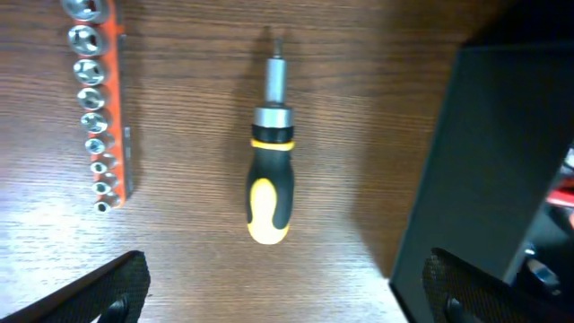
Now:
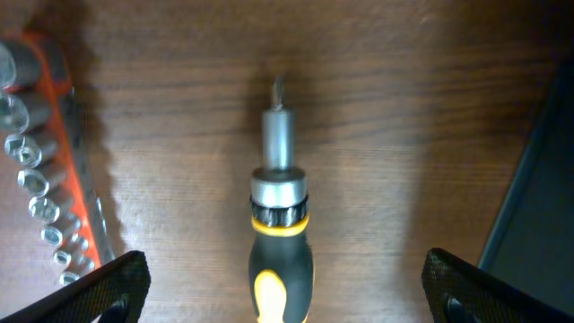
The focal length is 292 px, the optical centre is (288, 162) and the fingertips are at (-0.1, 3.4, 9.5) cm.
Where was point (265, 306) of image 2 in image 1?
[259, 209]
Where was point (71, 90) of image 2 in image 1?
[123, 33]
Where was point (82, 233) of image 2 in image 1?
[115, 152]
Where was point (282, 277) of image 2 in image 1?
[273, 183]
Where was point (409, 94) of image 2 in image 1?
[365, 59]
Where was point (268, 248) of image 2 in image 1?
[264, 160]
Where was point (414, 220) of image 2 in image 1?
[368, 157]
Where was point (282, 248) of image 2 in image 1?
[274, 162]
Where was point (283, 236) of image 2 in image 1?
[276, 149]
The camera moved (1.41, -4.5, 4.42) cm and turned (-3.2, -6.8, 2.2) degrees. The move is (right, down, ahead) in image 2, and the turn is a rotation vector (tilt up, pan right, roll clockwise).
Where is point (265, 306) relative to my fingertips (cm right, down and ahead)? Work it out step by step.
In image 1: (259, 209)
Lens distortion: small
Without the rotation = (259, 209) rotated by (3.2, 6.8, -2.2) degrees = (295, 193)
Parallax in y = 193 - 306 = -113 px
Pixels from centre = 193 - 162 = 31 px
Depth = (focal length × move down - pixels from centre × move ahead) / parallax = (292 × (-4.5) - 31 × 4.42) / (-113) = (-1314 - 137.02) / (-113) = -1451.02 / (-113) = 12.8 cm
Right of the camera = (x - centre x) × depth / focal length = (265 - 288) × 12.8 / 292 = -1.0 cm
Down from the camera = (y - centre y) × depth / focal length = (306 - 162) × 12.8 / 292 = 6.3 cm
Offset = (right, down, depth) - fingertips = (-1.0, 6.3, 12.8) - (-0.1, 3.4, 9.5) = (-0.9, 2.9, 3.3) cm
Is that point where the fingertips would close? no
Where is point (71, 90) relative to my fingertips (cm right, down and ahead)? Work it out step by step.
In image 1: (123, 33)
Lens distortion: small
Without the rotation = (123, 33) rotated by (3.2, 6.8, -2.2) degrees = (158, 27)
Parallax in x = 158 - 71 = 87 px
Pixels from centre = 158 - 288 = -130 px
Depth = (focal length × move right - pixels from centre × move ahead) / parallax = (292 × 1.41 - (-130) × 4.42) / 87 = (411.72 - (-574.6)) / 87 = 986.32 / 87 = 11.3 cm
Right of the camera = (x - centre x) × depth / focal length = (71 - 288) × 11.3 / 292 = -8.4 cm
Down from the camera = (y - centre y) × depth / focal length = (90 - 162) × 11.3 / 292 = -2.8 cm
Offset = (right, down, depth) - fingertips = (-8.4, -2.8, 11.3) - (-0.1, 3.4, 9.5) = (-8.3, -6.2, 1.8) cm
Is that point where the fingertips would close? no
